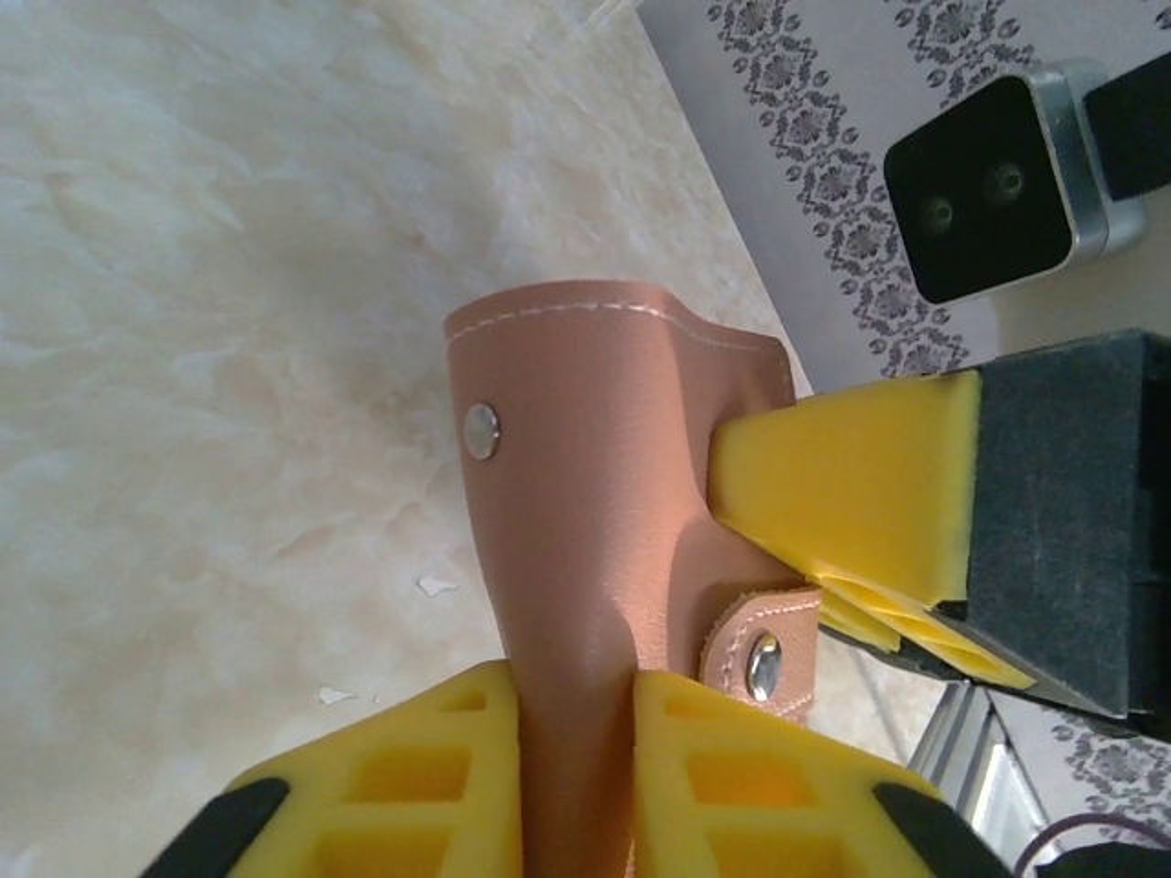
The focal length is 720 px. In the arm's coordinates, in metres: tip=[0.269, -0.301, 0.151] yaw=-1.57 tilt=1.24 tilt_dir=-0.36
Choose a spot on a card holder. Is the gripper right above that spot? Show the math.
Card holder: at (586, 551)
Going straight down, the gripper lands at: (166, 816)
Gap right in the image ≈ -0.017 m, after correcting for the viewing angle (in raw pixels, the point is right of the landing spot)
Gap up in the image ≈ 0.010 m
Image right, in the arm's axes = (cos(yaw), sin(yaw)) = (cos(-1.57), sin(-1.57)) = (0.001, -1.000)
Image up, in the arm's axes = (-sin(yaw), cos(yaw)) = (1.000, 0.001)
Move = gap right · image right + gap up · image up = -0.017 · (0.001, -1.000) + 0.010 · (1.000, 0.001) = (0.010, 0.017) m
Goal = tip + move = (0.269, -0.301) + (0.010, 0.017) = (0.279, -0.284) m
Length of the move = √(0.010² + 0.017²) = 0.01972 m
Lined up (within 0.02 m)? 0.01972 < 0.02, so yes
